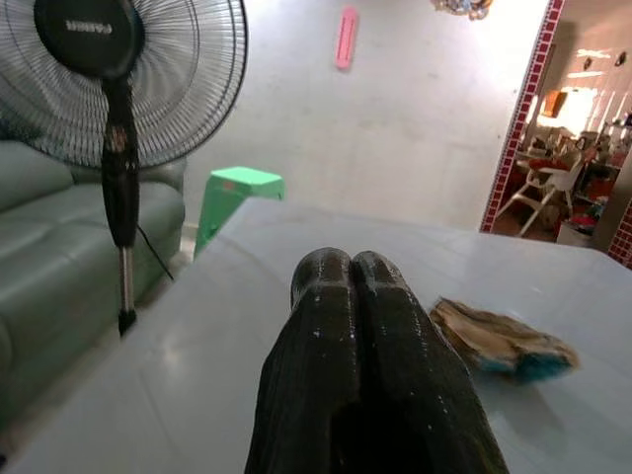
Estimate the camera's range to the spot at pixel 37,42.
Estimated at 0.546 m.
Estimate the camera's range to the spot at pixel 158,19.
Estimated at 0.603 m.
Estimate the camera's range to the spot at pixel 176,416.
Estimated at 0.293 m.
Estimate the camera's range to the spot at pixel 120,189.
Estimated at 0.735 m.
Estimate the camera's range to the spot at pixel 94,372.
Estimated at 0.321 m.
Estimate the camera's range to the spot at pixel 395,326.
Estimated at 0.066 m.
